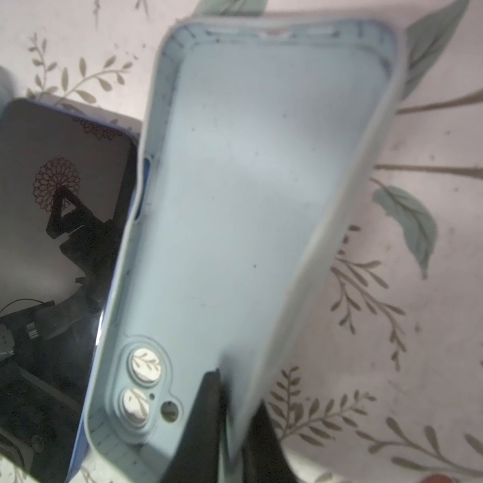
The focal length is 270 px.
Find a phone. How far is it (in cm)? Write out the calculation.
Location: (62, 185)
Endpoints: (10, 459), (75, 114)
Size in the image = √((75 - 10)² + (459 - 114)²) = 351 px
Real size ≈ 15.3 cm
Distance from the camera = focal length · real size / size in the image = 270 · 15.3 / 351 = 11.8 cm
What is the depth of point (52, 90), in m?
0.11
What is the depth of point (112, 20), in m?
0.10
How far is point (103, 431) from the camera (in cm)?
11.5
